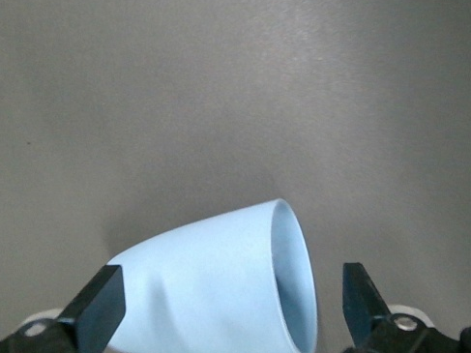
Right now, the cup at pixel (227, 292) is 0.2 inches from the gripper tips.
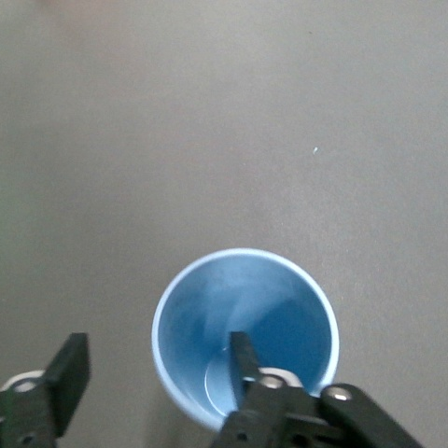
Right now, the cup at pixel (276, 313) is 2.4 inches from the gripper tips.
